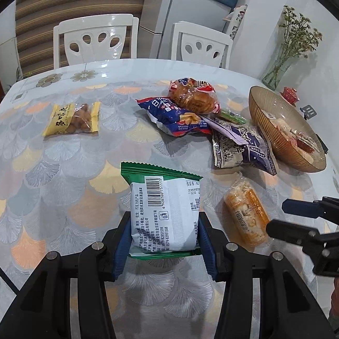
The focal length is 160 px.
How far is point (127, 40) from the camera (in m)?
0.506
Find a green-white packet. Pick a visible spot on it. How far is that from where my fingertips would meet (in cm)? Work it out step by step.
Where the fingertips would meet: pixel (163, 216), depth ≈ 13.1 cm
Green-white packet: pixel (163, 209), depth ≈ 11.0 cm
Forward = object depth − fingertip depth = 11.0 − 13.1 = -2.1 cm
Right of the fingertips ≈ 0.0 cm
Down from the fingertips ≈ -1.1 cm
Straight-line distance = √(forward² + right² + down²) = √((-2.1)² + 0.0² + (-1.1)²) = 2.4 cm
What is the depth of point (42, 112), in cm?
22.2
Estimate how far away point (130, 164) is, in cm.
12.3
